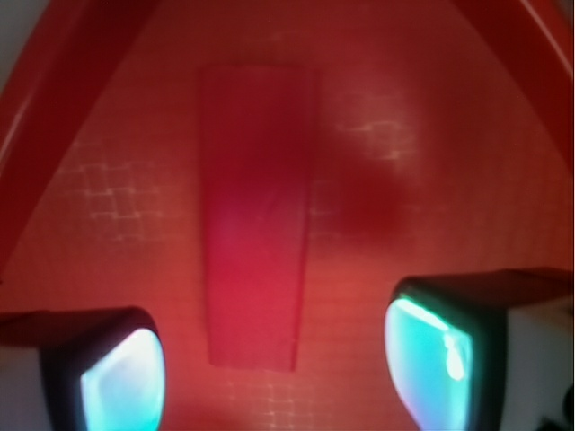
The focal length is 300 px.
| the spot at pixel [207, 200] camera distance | 8.1 cm |
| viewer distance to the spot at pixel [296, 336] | 9.3 cm |
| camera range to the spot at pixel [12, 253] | 10.7 cm |
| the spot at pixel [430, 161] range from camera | 8.5 cm |
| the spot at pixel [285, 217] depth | 8.0 cm |
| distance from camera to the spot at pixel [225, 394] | 12.0 cm |
